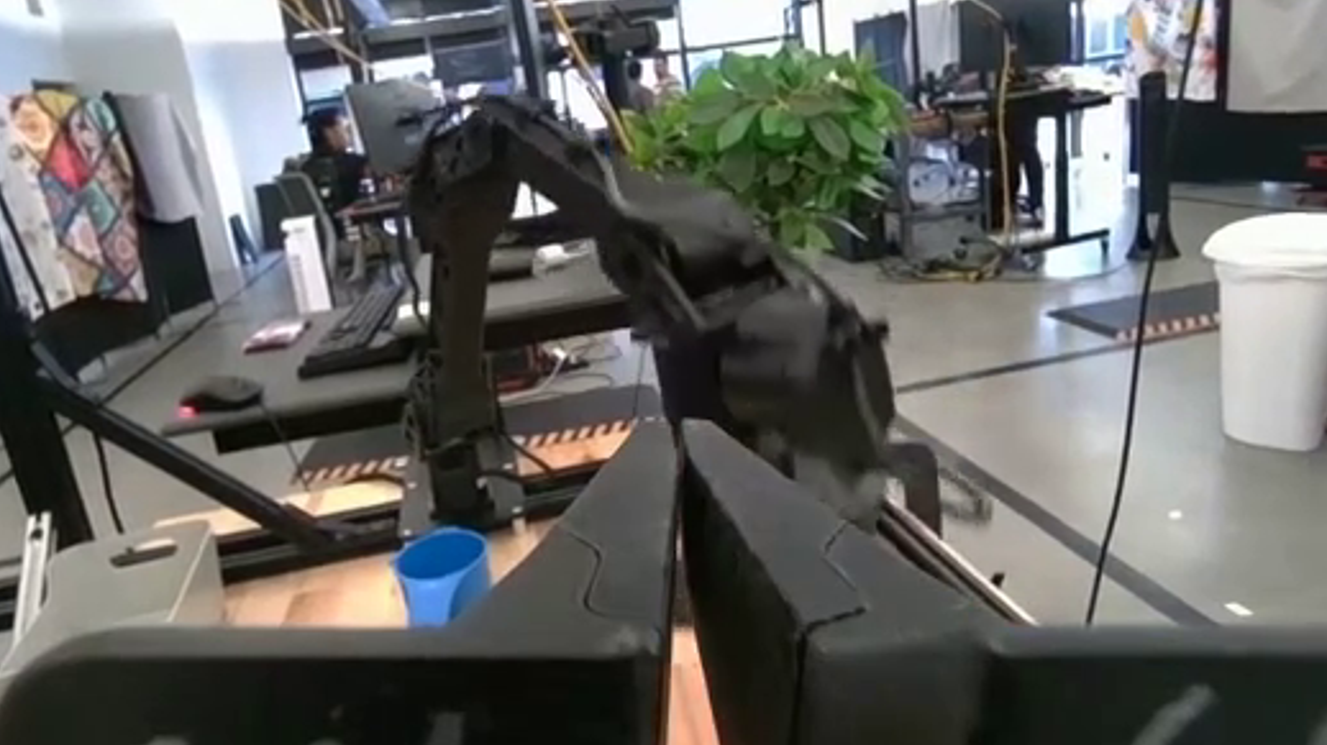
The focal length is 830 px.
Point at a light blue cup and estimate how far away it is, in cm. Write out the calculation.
Position in the image: (441, 564)
Endpoints: (402, 588), (488, 563)
Span in pixels = sqrt((488 - 402)^2 + (588 - 563)^2) = 90 px
Real span ≈ 7.2 cm
Depth = focal length * real span / span in pixels = 830 * 7.2 / 90 = 66.4 cm
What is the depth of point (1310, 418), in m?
2.338
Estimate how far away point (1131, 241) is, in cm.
455.3
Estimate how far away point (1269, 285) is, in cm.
225.1
